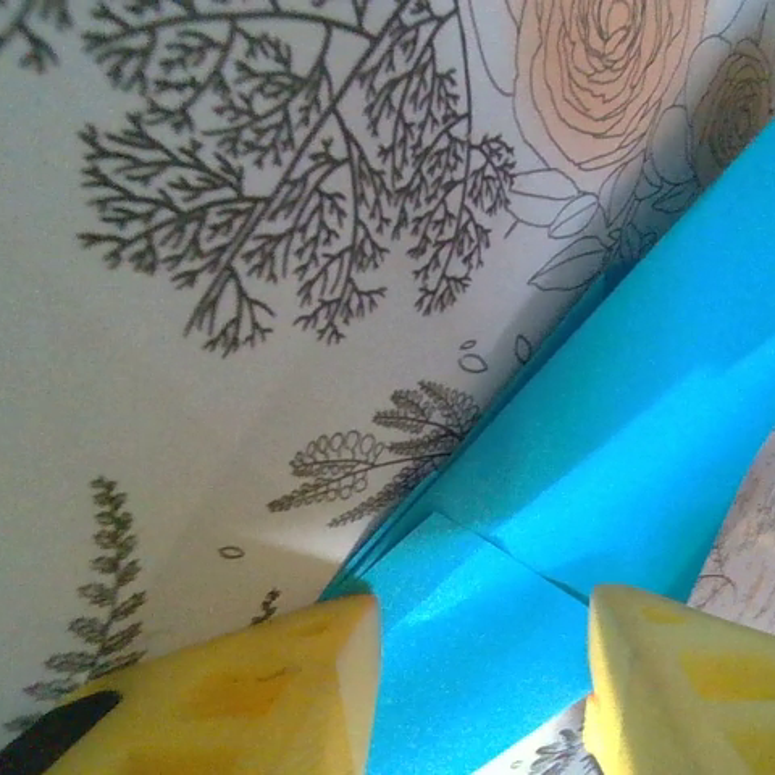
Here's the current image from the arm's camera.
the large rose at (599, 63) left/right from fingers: Right 15 millimetres.
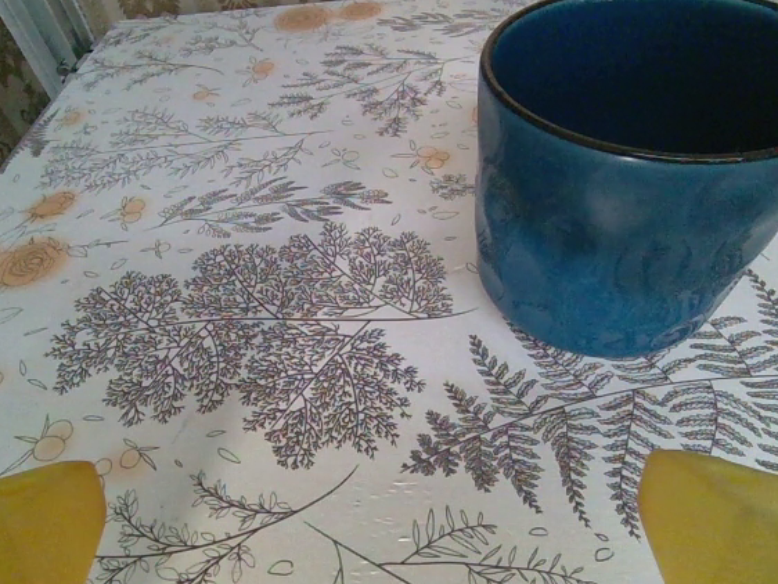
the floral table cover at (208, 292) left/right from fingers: Left 63 millimetres.
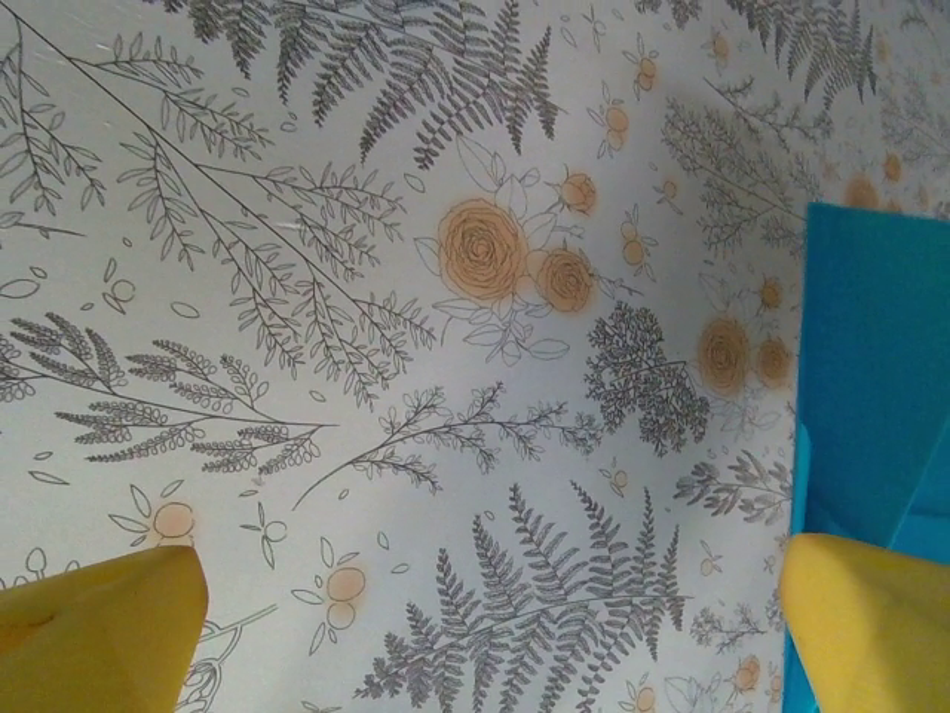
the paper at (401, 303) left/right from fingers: Left 30 millimetres.
